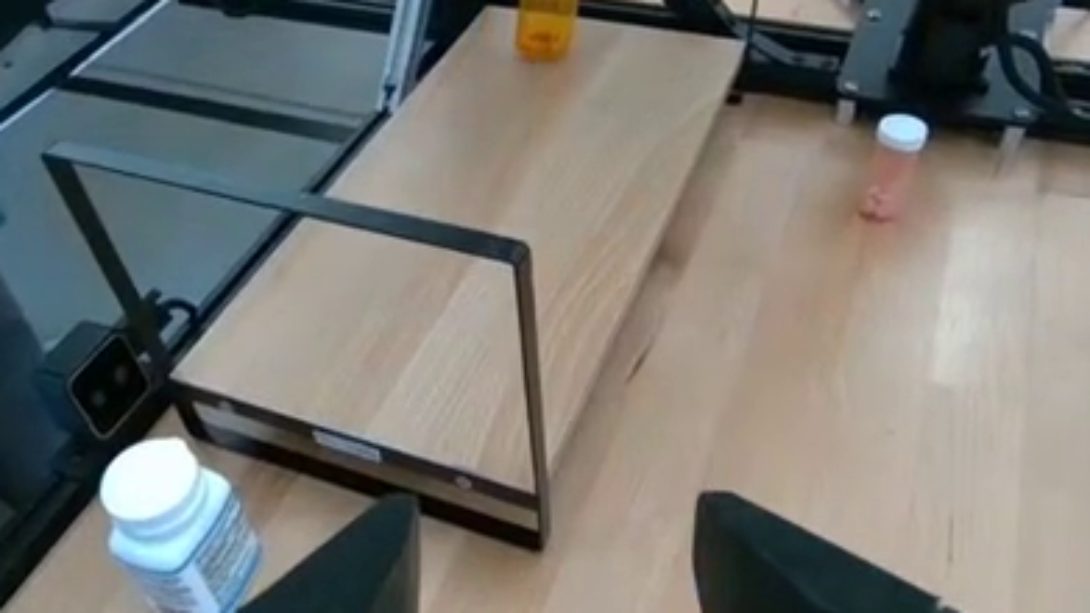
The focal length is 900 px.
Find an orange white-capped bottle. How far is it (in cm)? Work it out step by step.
Pixel: (901, 135)
Opposite edges: (883, 220), (906, 114)
Apparent size = √((906 - 883)² + (220 - 114)²) = 108 px
True size ≈ 6.6 cm
Depth = focal length × true size / apparent size = 900 × 6.6 / 108 = 55.0 cm
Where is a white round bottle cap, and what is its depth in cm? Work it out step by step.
Pixel: (151, 472)
Opposite edges: (108, 512), (194, 455)
Apparent size = √((194 - 108)² + (512 - 455)²) = 103 px
True size ≈ 3.9 cm
Depth = focal length × true size / apparent size = 900 × 3.9 / 103 = 34.1 cm
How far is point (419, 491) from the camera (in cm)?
43.5
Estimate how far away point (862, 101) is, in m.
0.617
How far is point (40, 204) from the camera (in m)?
2.113
